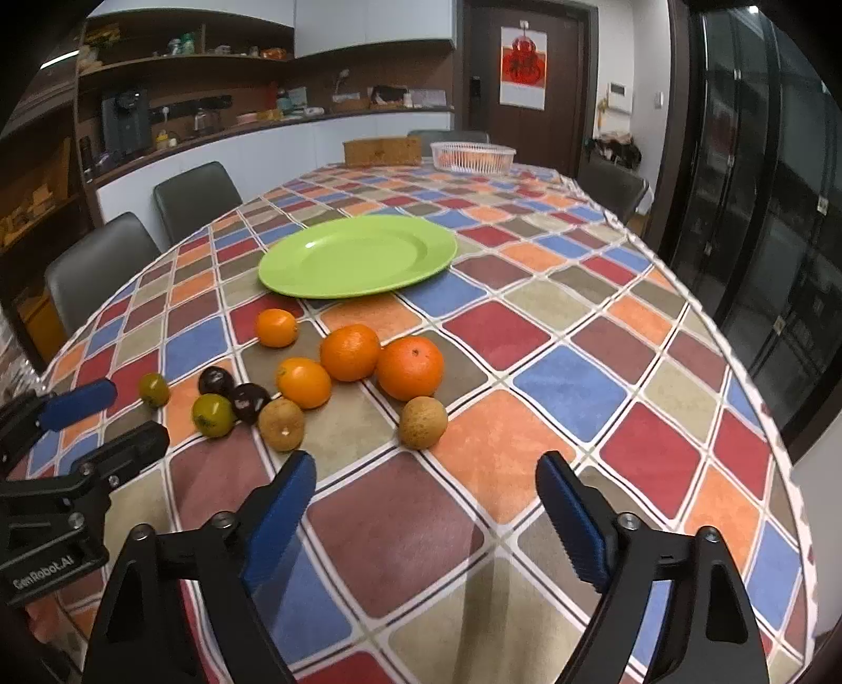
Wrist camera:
If the brown speckled fruit near <422, 426> and the yellow-green tomato near <214, 419> exchange spots in this image, where does the brown speckled fruit near <422, 426> sit relative to the yellow-green tomato near <214, 419>, left or right?
left
If the photo is rotated 180 degrees, on which side of the round brown fruit near <282, 419> does the brown speckled fruit near <422, 426> appear, right or left?
left
If this photo were printed across a two-page spread, which page would the round brown fruit near <282, 419> be on, left or right?
left
